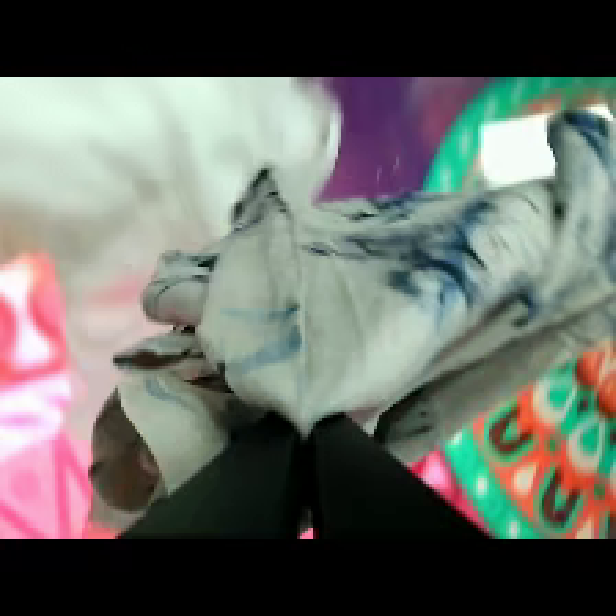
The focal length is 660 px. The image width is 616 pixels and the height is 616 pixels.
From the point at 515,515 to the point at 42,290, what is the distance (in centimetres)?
43.5

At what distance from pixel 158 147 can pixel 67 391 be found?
0.603ft

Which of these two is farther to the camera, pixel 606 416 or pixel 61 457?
pixel 606 416

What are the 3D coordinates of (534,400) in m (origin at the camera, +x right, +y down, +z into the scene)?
(0.228, 0.076, 0.608)

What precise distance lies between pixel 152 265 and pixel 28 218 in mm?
96

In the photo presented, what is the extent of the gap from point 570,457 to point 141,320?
0.409 metres

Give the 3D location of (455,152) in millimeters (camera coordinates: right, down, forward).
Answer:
(159, -157, 625)

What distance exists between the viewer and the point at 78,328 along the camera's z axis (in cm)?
47.8

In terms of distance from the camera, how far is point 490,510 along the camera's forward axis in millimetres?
571

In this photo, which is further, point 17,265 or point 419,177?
point 419,177

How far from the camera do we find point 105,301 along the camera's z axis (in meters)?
0.485

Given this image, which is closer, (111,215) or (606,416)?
(111,215)

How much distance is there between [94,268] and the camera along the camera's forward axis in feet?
1.550

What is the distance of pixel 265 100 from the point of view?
0.510 metres

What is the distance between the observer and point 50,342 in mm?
469

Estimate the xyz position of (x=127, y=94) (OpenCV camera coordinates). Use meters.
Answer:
(-0.101, -0.141, 0.417)

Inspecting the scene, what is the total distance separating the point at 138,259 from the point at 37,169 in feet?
0.339

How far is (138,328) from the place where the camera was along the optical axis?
19.38 inches

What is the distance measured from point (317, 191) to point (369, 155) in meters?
0.066

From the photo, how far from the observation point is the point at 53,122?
1.310 feet

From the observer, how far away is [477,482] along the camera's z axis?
571mm
